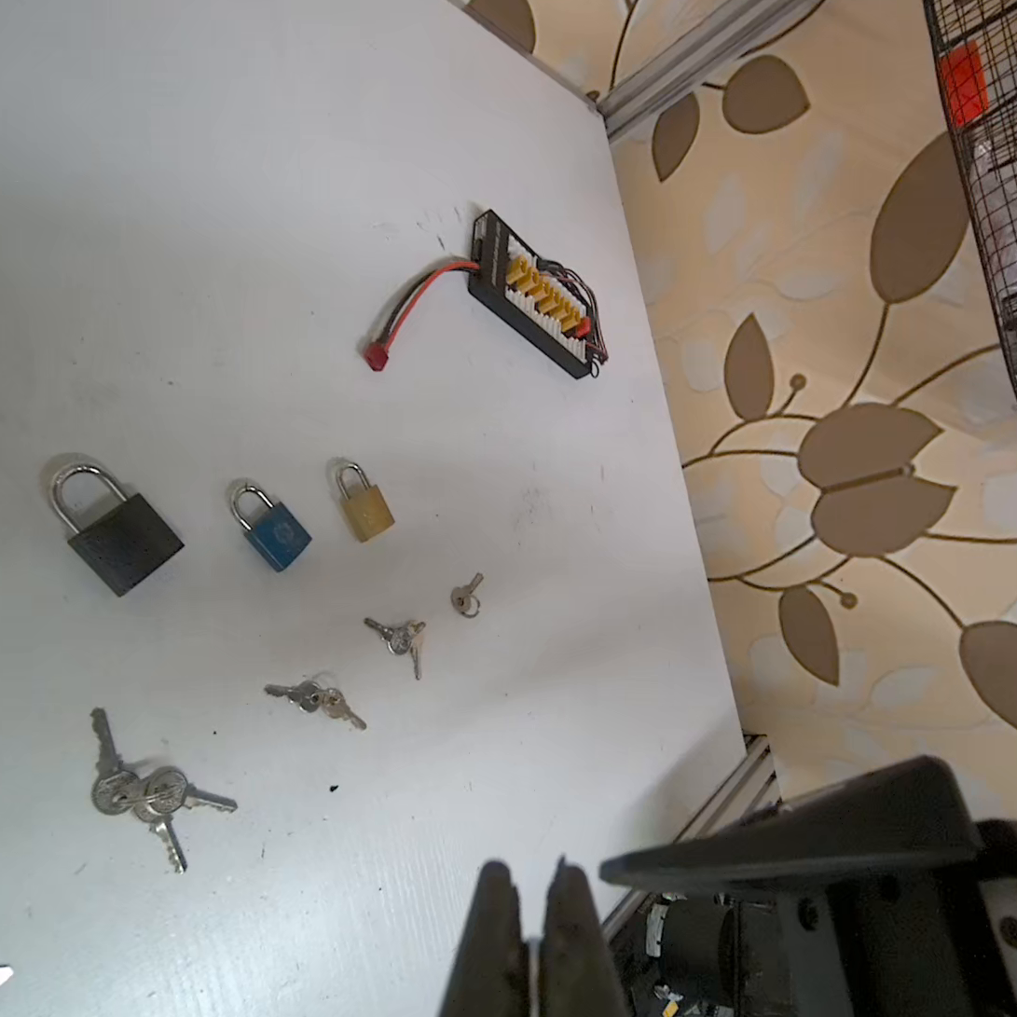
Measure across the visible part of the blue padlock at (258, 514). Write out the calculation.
Real size ≈ 4.4 cm
Edge pixels: (235, 487), (296, 557)
Apparent size = √((296 - 235)² + (557 - 487)²) = 93 px
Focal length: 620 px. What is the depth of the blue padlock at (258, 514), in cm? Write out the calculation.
Distance = focal length · real size / apparent size = 620 · 4.4 / 93 = 29.3 cm
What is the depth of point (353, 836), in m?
0.324
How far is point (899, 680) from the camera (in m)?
0.665
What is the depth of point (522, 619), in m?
0.455
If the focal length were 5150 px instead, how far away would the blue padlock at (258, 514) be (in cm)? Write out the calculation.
Distance = focal length · real size / apparent size = 5150 · 4.4 / 93 = 243.7 cm
